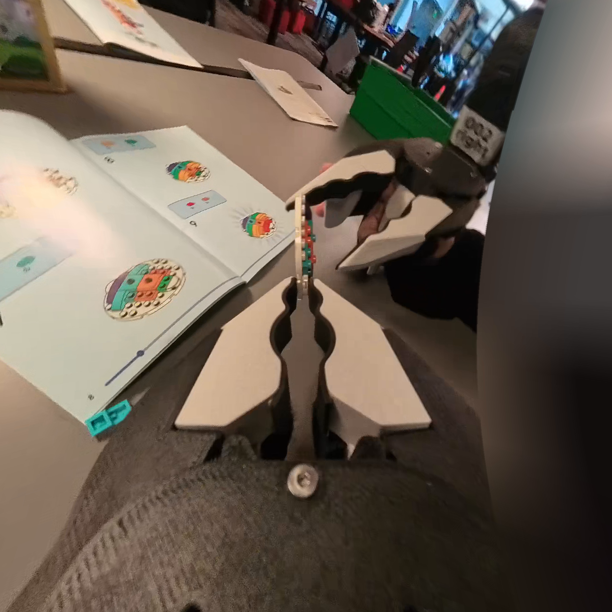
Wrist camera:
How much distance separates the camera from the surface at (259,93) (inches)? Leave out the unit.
16.7

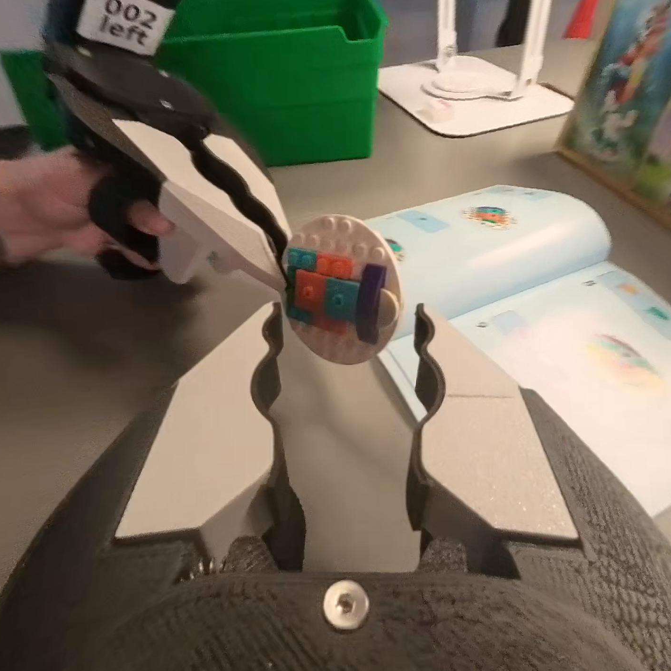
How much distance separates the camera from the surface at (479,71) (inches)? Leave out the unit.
19.1

